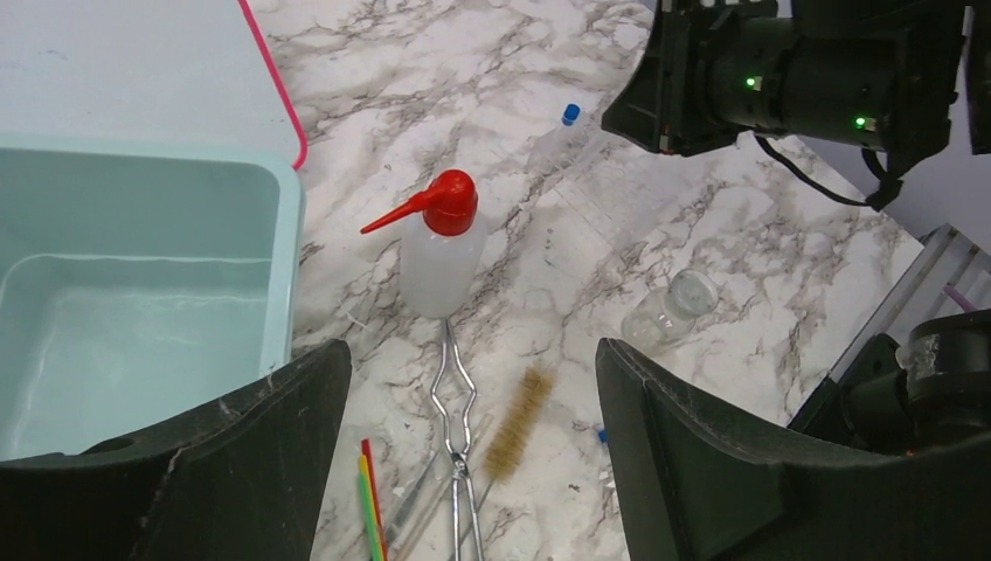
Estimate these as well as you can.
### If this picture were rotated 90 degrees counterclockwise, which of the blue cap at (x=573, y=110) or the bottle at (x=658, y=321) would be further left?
the blue cap

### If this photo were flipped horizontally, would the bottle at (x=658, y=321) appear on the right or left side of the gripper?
left

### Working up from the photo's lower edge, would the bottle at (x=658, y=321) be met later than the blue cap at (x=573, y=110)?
no

